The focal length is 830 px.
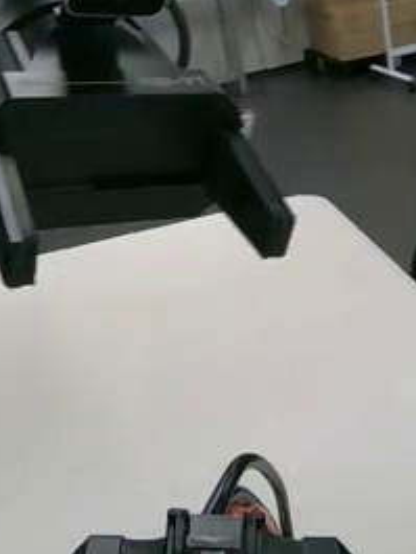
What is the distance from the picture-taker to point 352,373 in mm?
794

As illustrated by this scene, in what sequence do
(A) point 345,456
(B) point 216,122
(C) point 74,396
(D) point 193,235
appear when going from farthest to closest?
1. (D) point 193,235
2. (C) point 74,396
3. (A) point 345,456
4. (B) point 216,122

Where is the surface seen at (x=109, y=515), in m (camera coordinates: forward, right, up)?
(0.676, -0.077, -0.184)

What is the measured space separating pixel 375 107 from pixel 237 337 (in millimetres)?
3602

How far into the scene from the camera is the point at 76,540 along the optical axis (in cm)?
65.6

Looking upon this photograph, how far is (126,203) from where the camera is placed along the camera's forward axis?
1.152 ft

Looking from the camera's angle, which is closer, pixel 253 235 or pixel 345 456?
pixel 253 235

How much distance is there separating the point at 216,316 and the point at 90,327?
15.0 cm

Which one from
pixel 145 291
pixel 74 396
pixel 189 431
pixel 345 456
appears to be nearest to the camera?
pixel 345 456

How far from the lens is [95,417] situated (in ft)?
2.645

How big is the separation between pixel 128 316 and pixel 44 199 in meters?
0.650

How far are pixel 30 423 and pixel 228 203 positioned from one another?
53.2 cm

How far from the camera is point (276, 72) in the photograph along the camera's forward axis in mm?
5392

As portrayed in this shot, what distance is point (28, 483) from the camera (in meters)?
0.731

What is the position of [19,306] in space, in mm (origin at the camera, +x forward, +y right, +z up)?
(1062, -238, -35)

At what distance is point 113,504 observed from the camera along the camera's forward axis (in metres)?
0.686

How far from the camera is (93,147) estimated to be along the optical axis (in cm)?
33.0

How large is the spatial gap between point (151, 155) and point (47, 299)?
751mm

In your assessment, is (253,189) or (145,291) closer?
(253,189)

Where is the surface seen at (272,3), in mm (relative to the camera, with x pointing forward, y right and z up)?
(5141, 420, 1772)

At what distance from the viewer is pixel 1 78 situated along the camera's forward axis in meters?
0.313

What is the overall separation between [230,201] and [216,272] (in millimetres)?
707

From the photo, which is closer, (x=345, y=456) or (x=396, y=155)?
(x=345, y=456)
